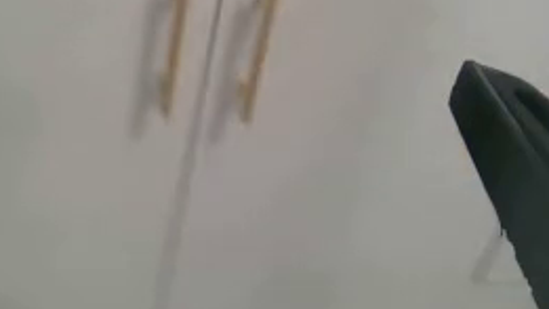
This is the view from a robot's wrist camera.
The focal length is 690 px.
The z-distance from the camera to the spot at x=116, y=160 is 27.5 inches.
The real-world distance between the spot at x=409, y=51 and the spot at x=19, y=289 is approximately 19.6 inches.
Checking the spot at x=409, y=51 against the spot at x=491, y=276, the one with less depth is the spot at x=409, y=51.
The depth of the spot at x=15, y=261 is 29.0 inches.
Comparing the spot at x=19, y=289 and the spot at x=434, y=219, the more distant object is the spot at x=434, y=219.
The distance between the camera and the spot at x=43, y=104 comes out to 25.0 inches.
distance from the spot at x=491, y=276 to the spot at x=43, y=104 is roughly 24.9 inches
